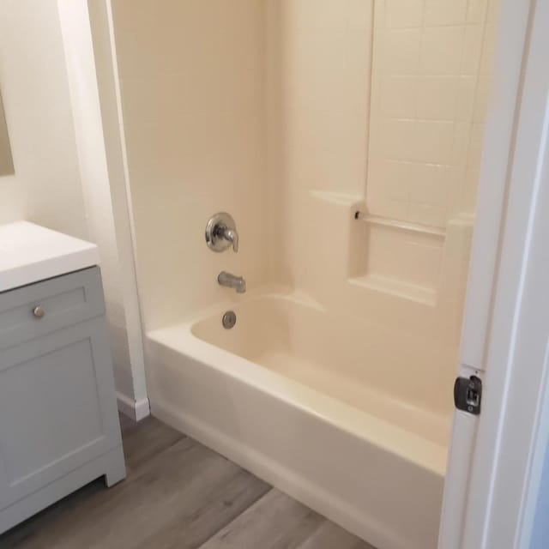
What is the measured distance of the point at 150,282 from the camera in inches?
86.0

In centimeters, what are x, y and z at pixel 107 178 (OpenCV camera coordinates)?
(-60, -34, 201)

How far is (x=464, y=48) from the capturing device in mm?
1812

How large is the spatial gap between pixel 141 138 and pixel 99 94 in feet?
0.67

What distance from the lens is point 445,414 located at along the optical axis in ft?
7.07

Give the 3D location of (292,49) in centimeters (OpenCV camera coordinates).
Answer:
(8, -92, 229)

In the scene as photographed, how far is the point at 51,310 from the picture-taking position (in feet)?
5.36

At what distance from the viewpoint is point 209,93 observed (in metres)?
2.20

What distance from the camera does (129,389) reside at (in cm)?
231

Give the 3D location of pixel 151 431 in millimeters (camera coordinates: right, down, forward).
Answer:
(-495, 630, 2258)

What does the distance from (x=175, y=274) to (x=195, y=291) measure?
13 cm

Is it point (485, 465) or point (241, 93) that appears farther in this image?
point (241, 93)

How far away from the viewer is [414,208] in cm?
208

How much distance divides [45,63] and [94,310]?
933 millimetres

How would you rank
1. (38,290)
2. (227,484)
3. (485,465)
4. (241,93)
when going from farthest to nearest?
(241,93) > (227,484) > (38,290) > (485,465)

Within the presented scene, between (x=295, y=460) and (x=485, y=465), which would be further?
(x=295, y=460)

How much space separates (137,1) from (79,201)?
757 mm

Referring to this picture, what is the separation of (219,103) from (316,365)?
1197mm

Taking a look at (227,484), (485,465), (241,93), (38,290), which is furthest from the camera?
(241,93)

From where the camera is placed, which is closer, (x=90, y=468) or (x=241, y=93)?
(x=90, y=468)

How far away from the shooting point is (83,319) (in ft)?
5.62

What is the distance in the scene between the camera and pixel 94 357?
177 cm

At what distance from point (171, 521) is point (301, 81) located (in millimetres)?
1719
